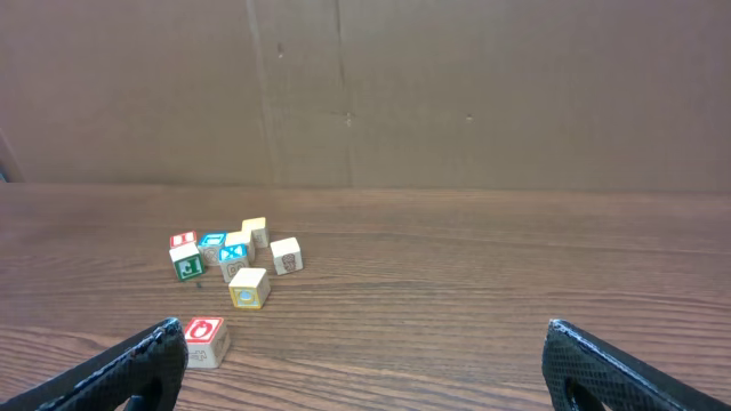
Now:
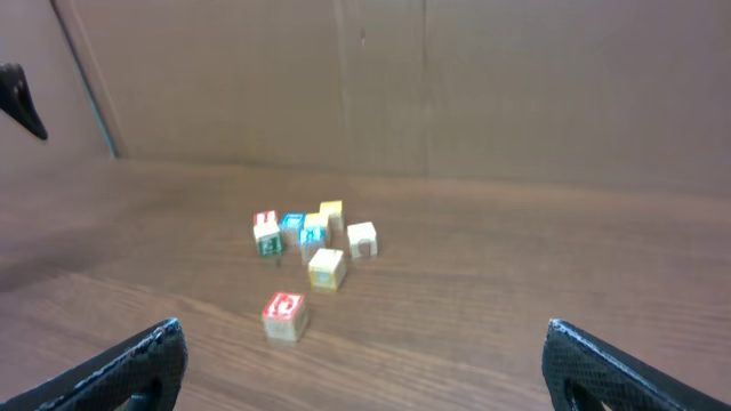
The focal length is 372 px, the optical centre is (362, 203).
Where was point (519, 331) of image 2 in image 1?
[439, 332]
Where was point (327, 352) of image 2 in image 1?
[249, 375]
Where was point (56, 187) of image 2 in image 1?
out of view
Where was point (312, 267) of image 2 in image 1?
[233, 288]
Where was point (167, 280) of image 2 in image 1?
[67, 316]
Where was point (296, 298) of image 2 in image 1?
[215, 322]
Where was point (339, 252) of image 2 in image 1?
[262, 270]
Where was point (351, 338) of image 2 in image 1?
[275, 357]
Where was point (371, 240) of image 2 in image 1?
[296, 255]
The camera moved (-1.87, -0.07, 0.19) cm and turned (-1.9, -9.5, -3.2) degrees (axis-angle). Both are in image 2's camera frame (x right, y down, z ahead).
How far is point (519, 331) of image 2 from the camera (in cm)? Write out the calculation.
Match in image 1: (439, 332)
Lens distortion: small
With the camera's turn undone = (439, 332) rotated by (1.9, 9.5, 3.2) degrees = (497, 330)
Disparity in x = 497 - 519 = -22 px
Pixels from centre = 497 - 362 = 135 px
Depth = (focal length * move right - pixels from centre * move ahead) / disparity = (372 * (-1.87) - 135 * 0.19) / (-22) = (-695.64 - 25.65) / (-22) = -721.29 / (-22) = 32.8 cm
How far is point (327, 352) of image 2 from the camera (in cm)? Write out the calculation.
Match in image 1: (249, 375)
Lens distortion: small
With the camera's turn undone = (249, 375) rotated by (1.9, 9.5, 3.2) degrees = (306, 350)
Disparity in x = 306 - 327 = -21 px
Pixels from centre = 306 - 362 = -56 px
Depth = (focal length * move right - pixels from centre * move ahead) / disparity = (372 * (-1.87) - (-56) * 0.19) / (-21) = (-695.64 - (-10.64)) / (-21) = -685 / (-21) = 32.6 cm
